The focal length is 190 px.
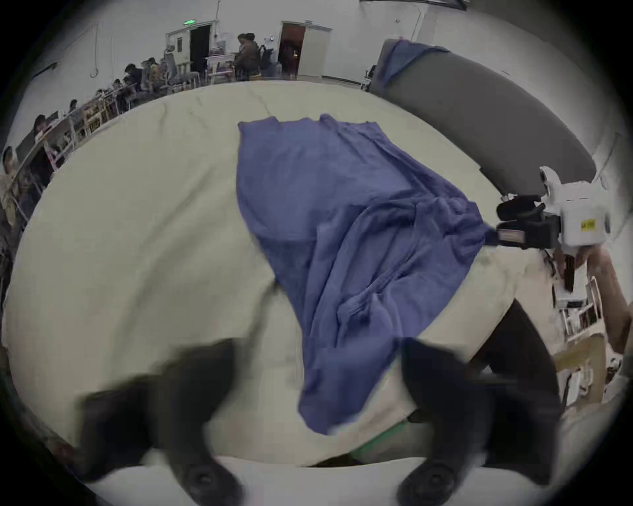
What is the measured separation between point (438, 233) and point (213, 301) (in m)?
0.31

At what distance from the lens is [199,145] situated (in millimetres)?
274

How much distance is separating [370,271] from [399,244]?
0.209 ft

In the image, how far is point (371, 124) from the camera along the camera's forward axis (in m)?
0.44

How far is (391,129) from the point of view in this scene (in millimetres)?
501

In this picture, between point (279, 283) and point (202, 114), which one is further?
point (202, 114)

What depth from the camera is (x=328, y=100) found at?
57.6 centimetres

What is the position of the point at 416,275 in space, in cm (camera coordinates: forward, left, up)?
(20.6, -12.1, -2.7)

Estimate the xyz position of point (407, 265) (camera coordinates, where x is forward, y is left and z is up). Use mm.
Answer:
(208, -108, -14)

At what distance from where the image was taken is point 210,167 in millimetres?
242

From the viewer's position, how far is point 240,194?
22.1 cm

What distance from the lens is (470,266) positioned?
0.23m

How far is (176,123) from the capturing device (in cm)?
32.9

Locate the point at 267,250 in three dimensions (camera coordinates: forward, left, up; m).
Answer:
(0.188, 0.051, 0.003)

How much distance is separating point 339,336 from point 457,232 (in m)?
0.27

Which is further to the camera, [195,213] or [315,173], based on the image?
[315,173]

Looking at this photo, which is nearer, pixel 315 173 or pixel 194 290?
pixel 194 290

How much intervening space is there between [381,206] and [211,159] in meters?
0.28

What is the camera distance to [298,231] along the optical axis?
0.20 m

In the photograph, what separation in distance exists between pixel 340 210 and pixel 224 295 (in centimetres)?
15.9

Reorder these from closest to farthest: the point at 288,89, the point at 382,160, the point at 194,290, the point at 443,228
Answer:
the point at 194,290
the point at 443,228
the point at 382,160
the point at 288,89

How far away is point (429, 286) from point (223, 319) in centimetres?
23.0

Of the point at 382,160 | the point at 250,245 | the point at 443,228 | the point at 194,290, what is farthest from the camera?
the point at 382,160
